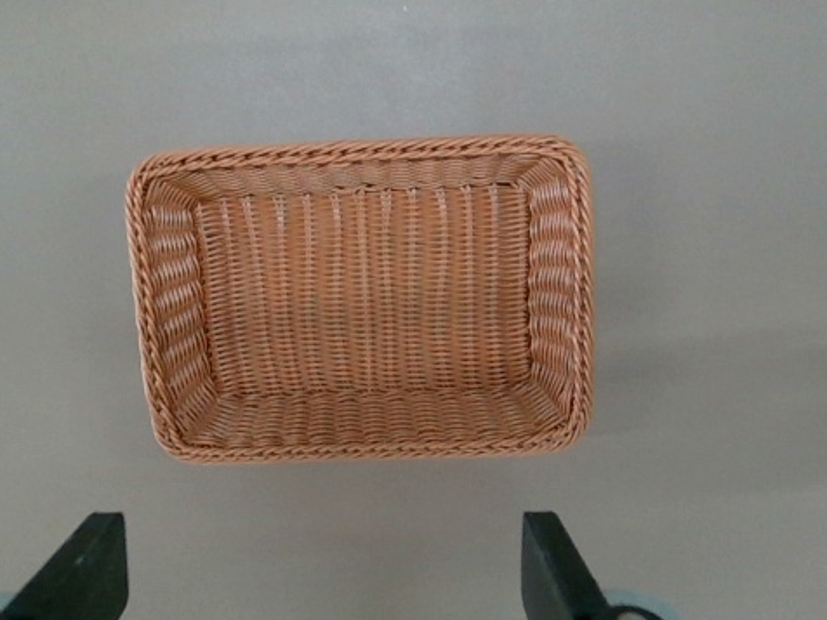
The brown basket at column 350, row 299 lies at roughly fifty-six centimetres from the camera.
